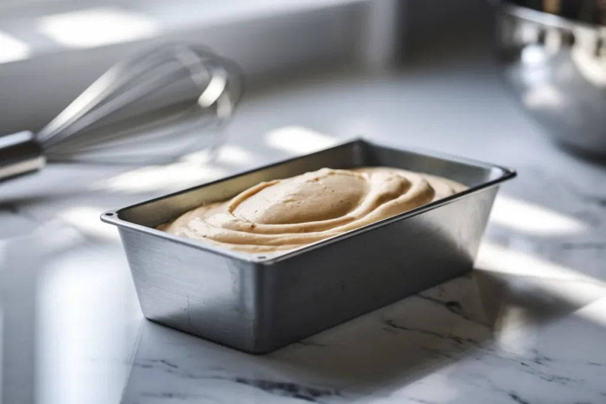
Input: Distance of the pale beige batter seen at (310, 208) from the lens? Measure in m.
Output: I'd estimate 0.911 m.
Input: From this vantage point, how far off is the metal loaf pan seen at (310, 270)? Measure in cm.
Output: Estimated at 85.1 cm.
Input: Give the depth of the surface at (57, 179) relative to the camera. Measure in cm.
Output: The surface at (57, 179) sits about 117.9 cm away.
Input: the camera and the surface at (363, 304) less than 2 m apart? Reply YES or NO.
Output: YES.
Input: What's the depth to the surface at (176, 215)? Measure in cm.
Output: I'd estimate 92.6 cm.
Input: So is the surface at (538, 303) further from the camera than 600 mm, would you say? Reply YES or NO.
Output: YES.
